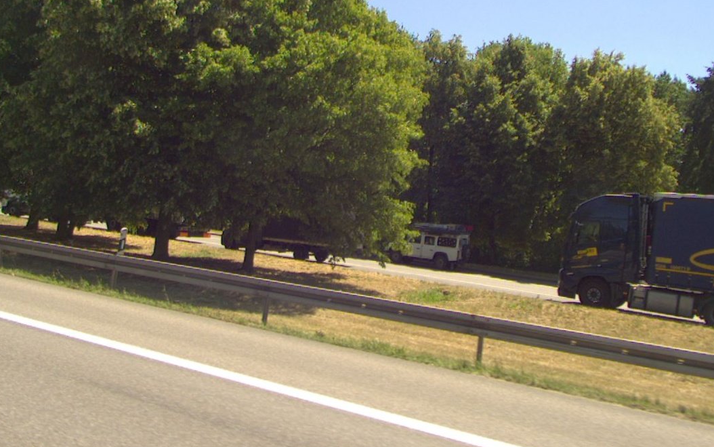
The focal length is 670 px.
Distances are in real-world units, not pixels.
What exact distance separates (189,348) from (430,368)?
3.37 meters

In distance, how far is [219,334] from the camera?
10064mm

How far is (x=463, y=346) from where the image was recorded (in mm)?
15102

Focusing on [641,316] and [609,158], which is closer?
[641,316]

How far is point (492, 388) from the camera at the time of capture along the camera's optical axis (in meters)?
8.53

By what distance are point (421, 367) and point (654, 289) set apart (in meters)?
15.5

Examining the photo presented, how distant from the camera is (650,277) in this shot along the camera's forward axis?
2205 centimetres

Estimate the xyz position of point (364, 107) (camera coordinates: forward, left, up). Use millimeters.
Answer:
(19378, -202, 3200)

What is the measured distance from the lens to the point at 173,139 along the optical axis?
74.5 feet

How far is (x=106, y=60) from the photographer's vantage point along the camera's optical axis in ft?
64.3

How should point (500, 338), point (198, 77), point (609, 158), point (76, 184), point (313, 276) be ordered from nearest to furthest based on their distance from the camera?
point (500, 338)
point (198, 77)
point (76, 184)
point (313, 276)
point (609, 158)

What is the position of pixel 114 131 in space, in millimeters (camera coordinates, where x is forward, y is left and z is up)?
(18246, 6725, 2431)

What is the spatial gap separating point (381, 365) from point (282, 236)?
22381mm

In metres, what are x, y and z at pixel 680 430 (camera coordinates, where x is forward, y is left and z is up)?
(7.48, -3.55, -2.19)

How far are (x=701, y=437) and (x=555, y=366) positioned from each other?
6.78 m

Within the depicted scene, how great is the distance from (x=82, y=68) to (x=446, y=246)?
22474 mm

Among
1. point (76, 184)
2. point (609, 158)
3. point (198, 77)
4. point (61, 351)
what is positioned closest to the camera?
point (61, 351)

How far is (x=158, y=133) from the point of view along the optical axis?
20.6m

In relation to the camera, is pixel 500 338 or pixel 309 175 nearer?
pixel 500 338

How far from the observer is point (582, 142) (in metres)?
37.4

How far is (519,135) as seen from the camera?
127 ft

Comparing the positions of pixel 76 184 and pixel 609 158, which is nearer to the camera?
pixel 76 184

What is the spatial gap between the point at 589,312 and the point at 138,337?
15567 mm
